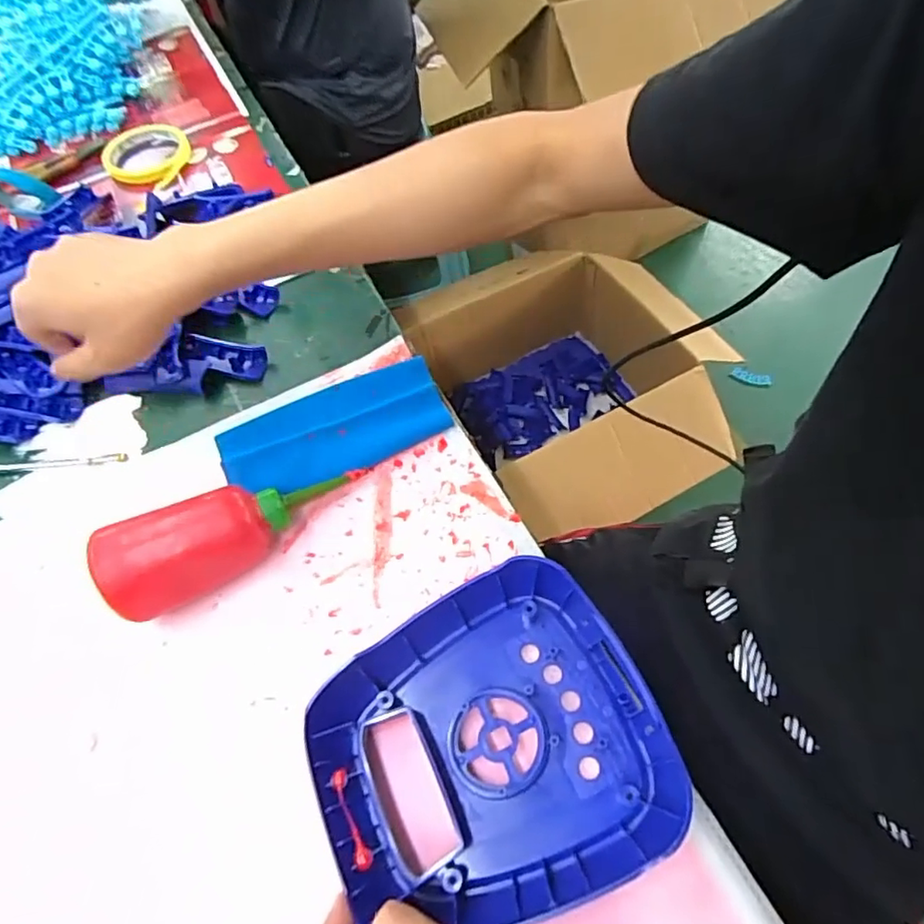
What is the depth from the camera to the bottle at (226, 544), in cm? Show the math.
Opposite edges: (87, 565), (368, 472)
True span across the line of sight ≈ 19.8 cm
Span in the image = √((368 - 87)² + (565 - 472)²) = 296 px
Focal length ≈ 580 px
Distance = focal length · true span / span in the image = 580 · 19.8 / 296 = 38.8 cm
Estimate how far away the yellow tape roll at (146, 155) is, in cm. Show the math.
Opposite edges: (100, 156), (192, 156)
True span across the line of sight ≈ 10.4 cm
Span in the image = 192 - 100 = 92 px
Distance = focal length · true span / span in the image = 580 · 10.4 / 92 = 65.6 cm
